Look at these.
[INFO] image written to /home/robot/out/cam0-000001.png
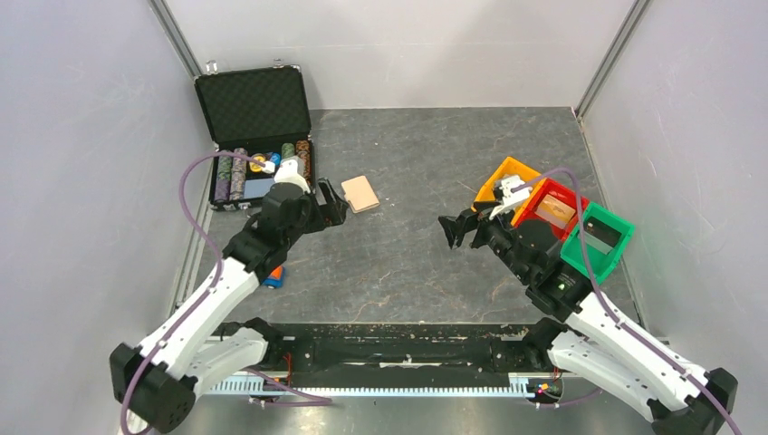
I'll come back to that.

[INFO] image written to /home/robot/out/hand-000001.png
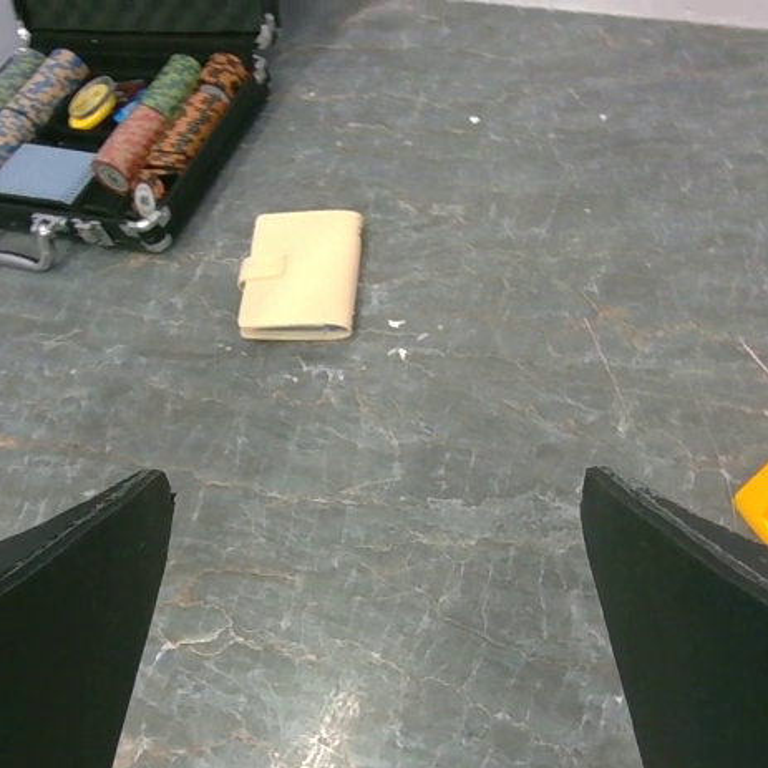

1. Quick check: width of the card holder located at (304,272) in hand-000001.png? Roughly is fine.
Close to 8 cm.
